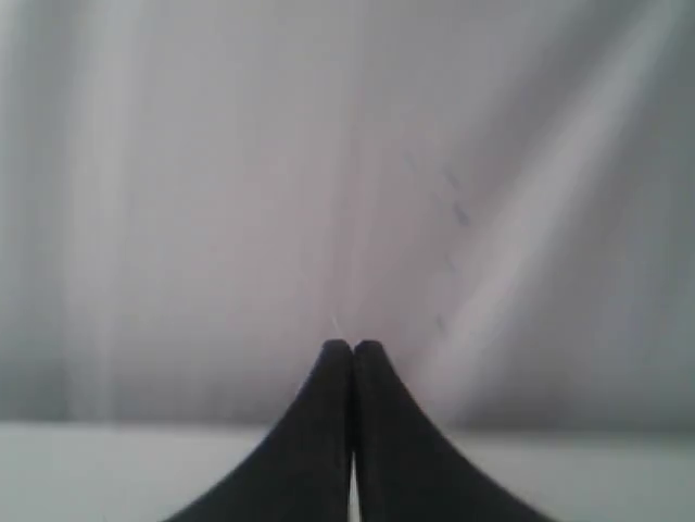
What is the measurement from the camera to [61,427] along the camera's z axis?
0.70 m

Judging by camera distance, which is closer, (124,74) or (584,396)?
(124,74)

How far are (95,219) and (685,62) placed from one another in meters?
0.73

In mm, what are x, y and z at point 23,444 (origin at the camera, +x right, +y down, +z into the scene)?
(-395, 254, 661)

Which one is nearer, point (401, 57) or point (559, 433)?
point (401, 57)

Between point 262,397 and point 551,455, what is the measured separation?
0.40m

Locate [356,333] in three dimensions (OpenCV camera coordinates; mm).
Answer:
(14, 128, 709)

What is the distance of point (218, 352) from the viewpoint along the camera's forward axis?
70.8 centimetres

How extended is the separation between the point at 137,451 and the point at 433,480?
0.71 metres

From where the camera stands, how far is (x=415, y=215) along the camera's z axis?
2.190 ft

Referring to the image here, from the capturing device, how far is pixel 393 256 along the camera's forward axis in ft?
2.23

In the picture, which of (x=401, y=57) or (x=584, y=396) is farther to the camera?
(x=584, y=396)

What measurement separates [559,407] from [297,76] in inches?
22.80

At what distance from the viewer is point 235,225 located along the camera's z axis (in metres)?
0.66

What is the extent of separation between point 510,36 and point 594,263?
0.31 m

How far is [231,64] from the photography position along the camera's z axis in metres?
0.61

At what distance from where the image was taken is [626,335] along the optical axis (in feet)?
2.41

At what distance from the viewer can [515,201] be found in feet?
2.20

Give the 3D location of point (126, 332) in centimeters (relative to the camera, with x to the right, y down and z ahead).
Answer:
(-28.2, 12.2, 69.2)

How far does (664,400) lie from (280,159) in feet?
2.10

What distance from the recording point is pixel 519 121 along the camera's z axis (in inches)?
25.32
